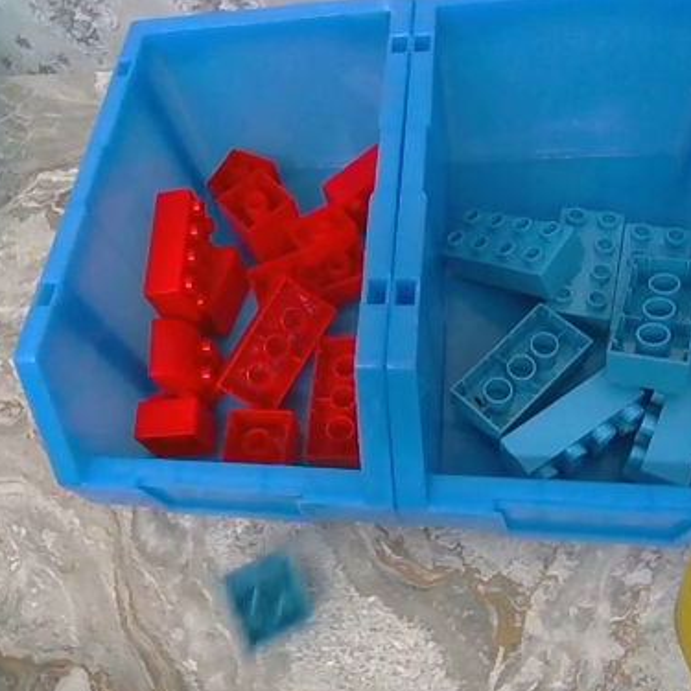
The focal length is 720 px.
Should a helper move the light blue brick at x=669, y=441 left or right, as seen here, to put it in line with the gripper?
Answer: left
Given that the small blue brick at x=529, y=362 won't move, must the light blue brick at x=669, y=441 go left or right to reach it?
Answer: left
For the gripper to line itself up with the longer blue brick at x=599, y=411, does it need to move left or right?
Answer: right
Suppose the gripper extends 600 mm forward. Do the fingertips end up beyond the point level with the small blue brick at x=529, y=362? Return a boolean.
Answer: true
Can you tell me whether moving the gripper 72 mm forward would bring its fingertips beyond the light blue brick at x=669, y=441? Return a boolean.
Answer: false
